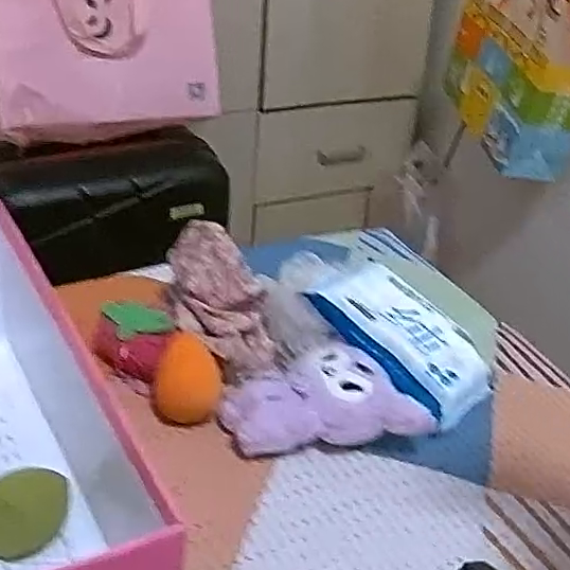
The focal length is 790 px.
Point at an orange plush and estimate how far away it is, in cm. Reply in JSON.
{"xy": [190, 376], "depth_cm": 46.1}
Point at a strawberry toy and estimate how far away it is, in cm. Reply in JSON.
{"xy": [127, 338], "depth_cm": 49.0}
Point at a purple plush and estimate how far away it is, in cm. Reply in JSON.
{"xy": [319, 401], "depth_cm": 44.8}
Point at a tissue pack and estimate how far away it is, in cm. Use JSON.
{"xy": [405, 333], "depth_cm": 48.8}
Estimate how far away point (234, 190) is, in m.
1.397
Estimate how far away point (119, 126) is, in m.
1.066
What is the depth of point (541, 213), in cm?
117.7
